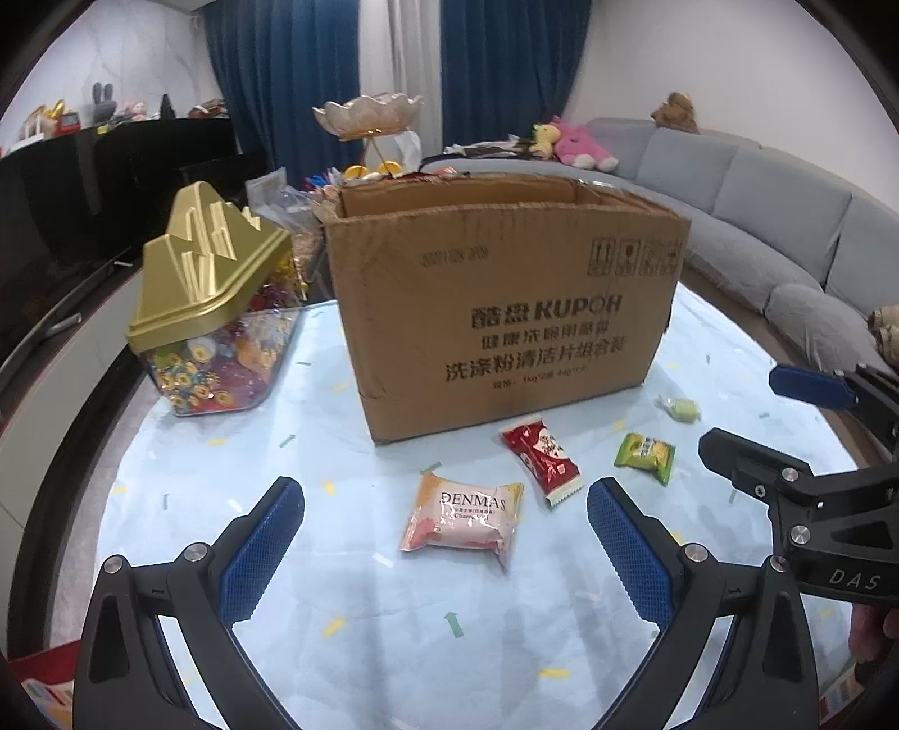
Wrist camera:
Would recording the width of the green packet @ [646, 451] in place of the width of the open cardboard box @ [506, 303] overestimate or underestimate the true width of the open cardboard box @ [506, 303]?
Underestimate
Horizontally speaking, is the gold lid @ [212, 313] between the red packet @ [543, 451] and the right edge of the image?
No
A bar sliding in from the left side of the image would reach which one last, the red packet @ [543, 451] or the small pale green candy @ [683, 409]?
The small pale green candy
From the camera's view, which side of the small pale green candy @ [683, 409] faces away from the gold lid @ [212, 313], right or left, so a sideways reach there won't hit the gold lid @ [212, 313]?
Right
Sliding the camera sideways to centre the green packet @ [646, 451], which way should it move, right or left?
Right
